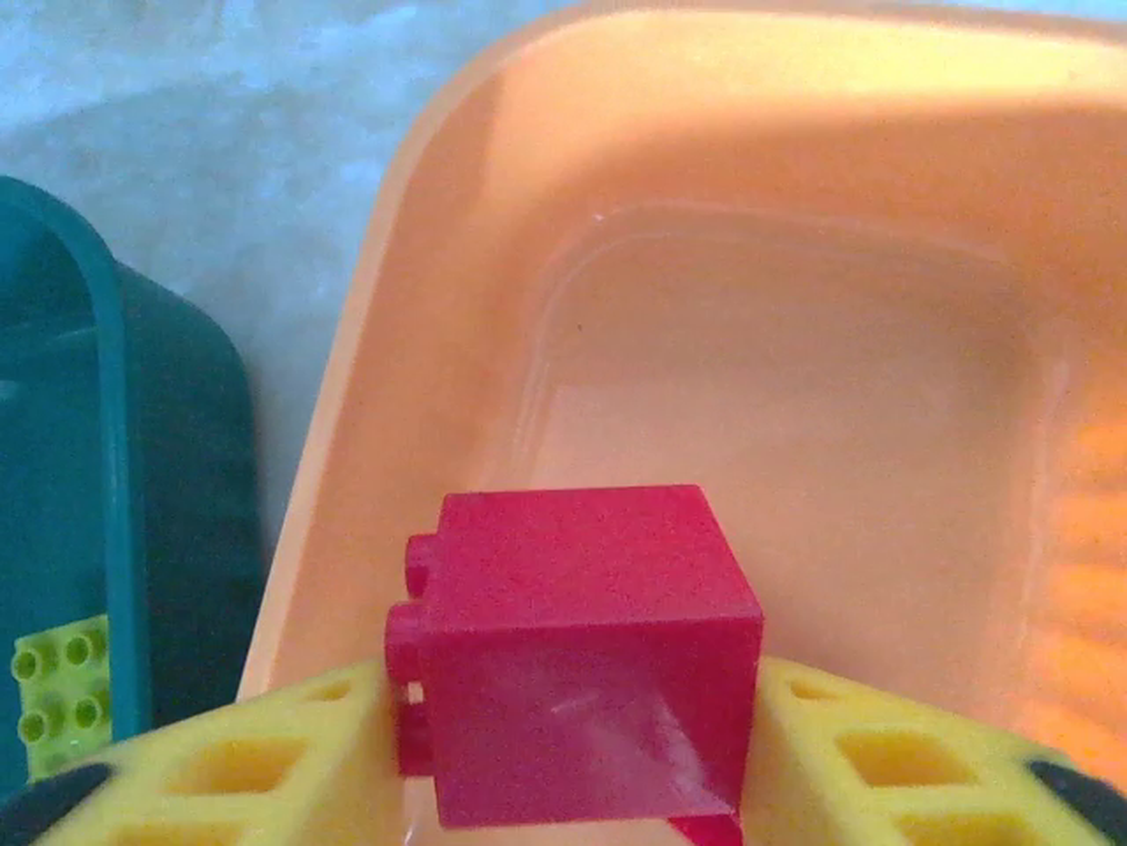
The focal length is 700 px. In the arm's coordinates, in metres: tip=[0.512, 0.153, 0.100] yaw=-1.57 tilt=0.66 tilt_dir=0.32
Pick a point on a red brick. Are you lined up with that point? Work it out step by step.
Red brick: at (581, 644)
Where the gripper would land, going straight down: (568, 692)
Gap right in the image ≈ 0.006 m
Gap up in the image ≈ 0.009 m
Image right, in the arm's axes = (cos(yaw), sin(yaw)) = (cos(-1.57), sin(-1.57)) = (0.001, -1.000)
Image up, in the arm's axes = (-sin(yaw), cos(yaw)) = (1.000, 0.001)
Move = gap right * image right + gap up * image up = 0.006 * (0.001, -1.000) + 0.009 * (1.000, 0.001) = (0.009, -0.006) m
Target = tip + move = (0.512, 0.153) + (0.009, -0.006) = (0.521, 0.147) m
Length of the move = sqrt(0.009^2 + (-0.006)^2) = 0.011 m
Lined up (within 0.02 m)? 0.011 < 0.02, so yes
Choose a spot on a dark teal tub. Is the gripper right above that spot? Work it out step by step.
Dark teal tub: at (71, 531)
Where the gripper would land, going straight down: (568, 692)
Gap right in the image ≈ -0.176 m
Gap up in the image ≈ 0.025 m
Image right, in the arm's axes = (cos(yaw), sin(yaw)) = (cos(-1.57), sin(-1.57)) = (0.001, -1.000)
Image up, in the arm's axes = (-sin(yaw), cos(yaw)) = (1.000, 0.001)
Move = gap right * image right + gap up * image up = -0.176 * (0.001, -1.000) + 0.025 * (1.000, 0.001) = (0.025, 0.176) m
Target = tip + move = (0.512, 0.153) + (0.025, 0.176) = (0.537, 0.329) m
Length of the move = sqrt(0.025^2 + 0.176^2) = 0.178 m
Lined up (within 0.02 m)? 0.178 >= 0.02, so no
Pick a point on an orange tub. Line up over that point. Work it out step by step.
Orange tub: at (793, 333)
Where the gripper would land, going straight down: (568, 692)
Gap right in the image ≈ 0.039 m
Gap up in the image ≈ 0.072 m
Image right, in the arm's axes = (cos(yaw), sin(yaw)) = (cos(-1.57), sin(-1.57)) = (0.001, -1.000)
Image up, in the arm's axes = (-sin(yaw), cos(yaw)) = (1.000, 0.001)
Move = gap right * image right + gap up * image up = 0.039 * (0.001, -1.000) + 0.072 * (1.000, 0.001) = (0.072, -0.039) m
Target = tip + move = (0.512, 0.153) + (0.072, -0.039) = (0.584, 0.114) m
Length of the move = sqrt(0.072^2 + (-0.039)^2) = 0.082 m
Lined up before the move (within 0.02 m)? 0.082 >= 0.02, so no
